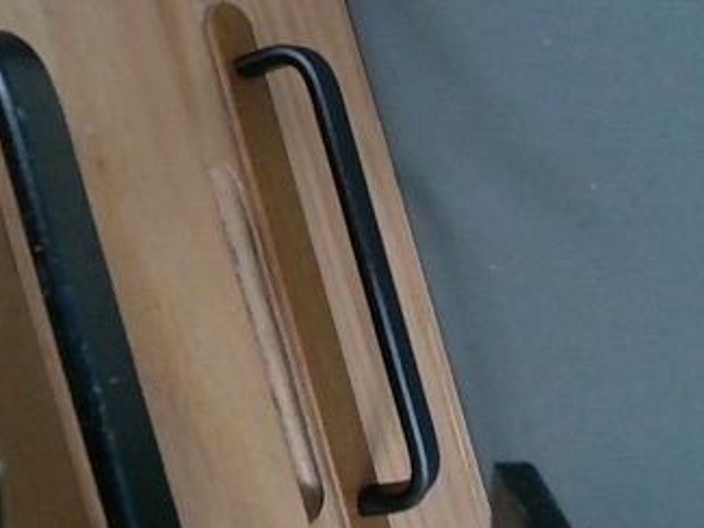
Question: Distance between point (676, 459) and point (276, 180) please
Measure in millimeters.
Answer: 229 millimeters

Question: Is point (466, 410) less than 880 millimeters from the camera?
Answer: Yes

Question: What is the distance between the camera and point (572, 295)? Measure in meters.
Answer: 0.397 meters

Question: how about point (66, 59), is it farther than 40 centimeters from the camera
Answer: No

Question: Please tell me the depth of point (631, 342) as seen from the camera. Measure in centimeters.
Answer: 39.2 centimeters

